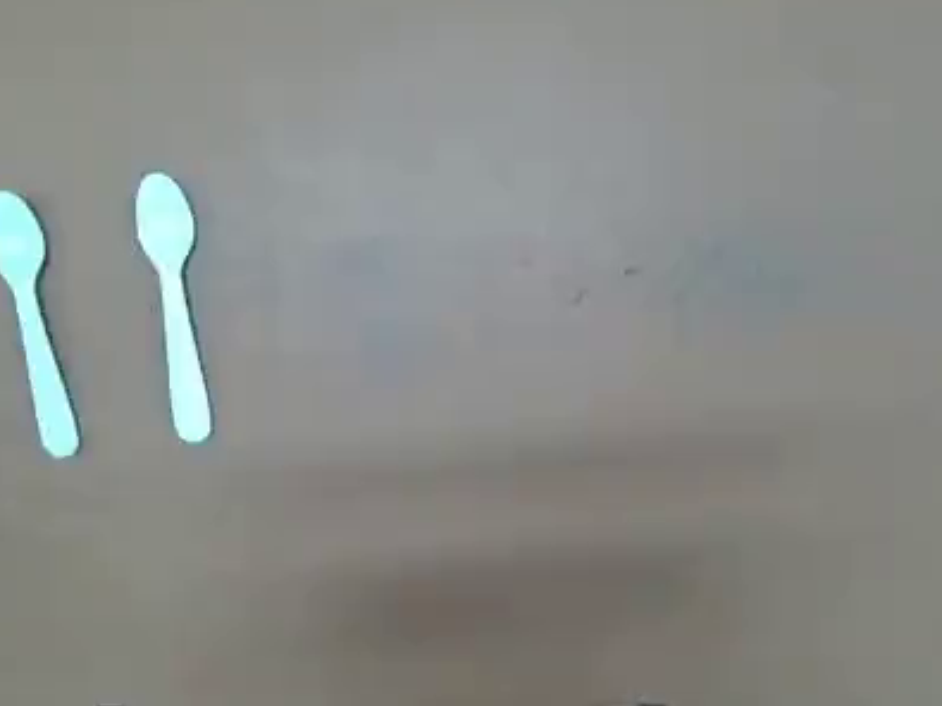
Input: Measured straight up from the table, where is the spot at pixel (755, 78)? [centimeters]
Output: 0.0 cm
